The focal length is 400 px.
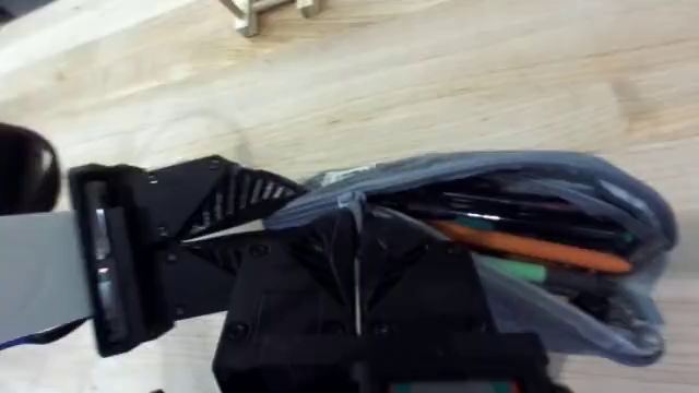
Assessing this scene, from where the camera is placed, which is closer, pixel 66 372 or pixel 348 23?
pixel 348 23

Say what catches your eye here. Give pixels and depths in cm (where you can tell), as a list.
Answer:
- bag (612, 179)
- orange pen (536, 250): 21.9 cm
- green pen (524, 271): 22.1 cm

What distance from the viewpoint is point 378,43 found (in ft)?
1.095

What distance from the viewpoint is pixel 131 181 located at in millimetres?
218

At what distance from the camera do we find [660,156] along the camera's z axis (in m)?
0.240

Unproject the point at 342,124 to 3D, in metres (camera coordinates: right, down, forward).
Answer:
(-0.010, -0.055, 0.331)

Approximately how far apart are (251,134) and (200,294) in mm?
185

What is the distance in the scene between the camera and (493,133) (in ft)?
0.923

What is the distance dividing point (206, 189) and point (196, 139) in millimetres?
195

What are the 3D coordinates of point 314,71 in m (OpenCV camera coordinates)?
(-0.036, -0.106, 0.353)

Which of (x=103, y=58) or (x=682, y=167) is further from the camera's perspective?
(x=103, y=58)

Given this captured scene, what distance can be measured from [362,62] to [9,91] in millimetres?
530

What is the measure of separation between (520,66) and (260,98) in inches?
8.79

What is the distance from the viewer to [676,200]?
23.2cm

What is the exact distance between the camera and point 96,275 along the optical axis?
7.95 inches

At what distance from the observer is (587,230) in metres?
0.218

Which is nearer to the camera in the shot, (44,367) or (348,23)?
(348,23)

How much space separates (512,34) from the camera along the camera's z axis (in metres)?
0.290
